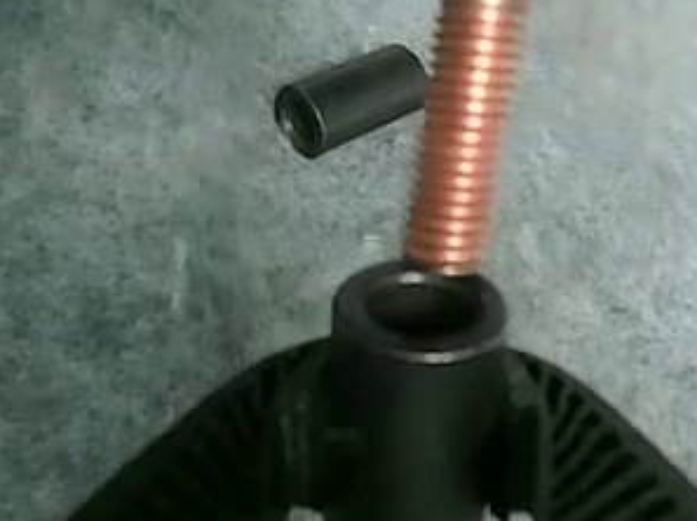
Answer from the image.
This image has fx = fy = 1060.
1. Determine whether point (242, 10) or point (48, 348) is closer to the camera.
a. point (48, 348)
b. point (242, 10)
a
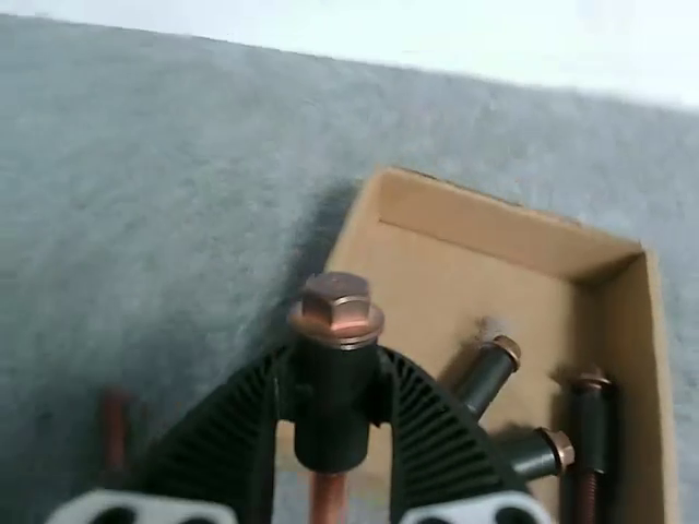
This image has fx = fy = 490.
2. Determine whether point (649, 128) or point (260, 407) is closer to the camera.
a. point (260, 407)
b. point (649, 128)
a
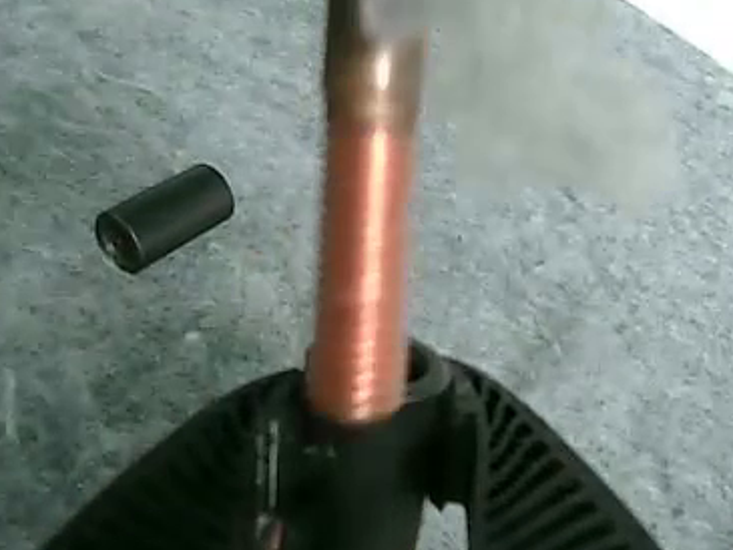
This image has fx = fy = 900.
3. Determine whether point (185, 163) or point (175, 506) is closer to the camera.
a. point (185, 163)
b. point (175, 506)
b
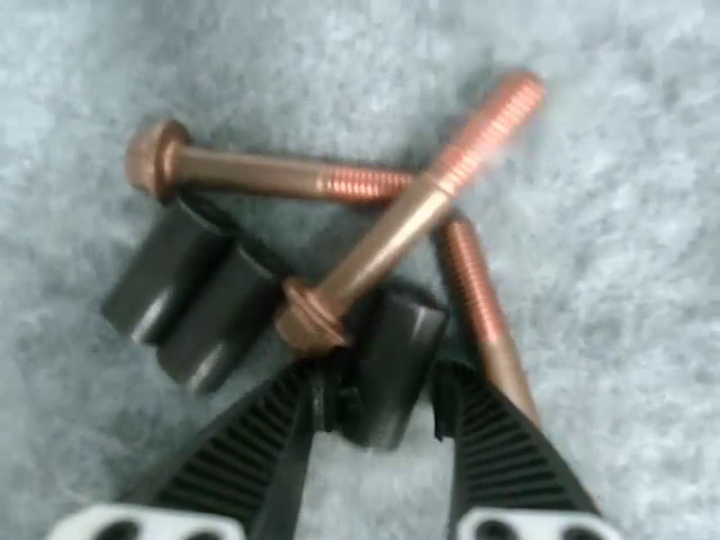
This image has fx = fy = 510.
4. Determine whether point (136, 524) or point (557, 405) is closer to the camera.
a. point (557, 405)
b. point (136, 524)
b
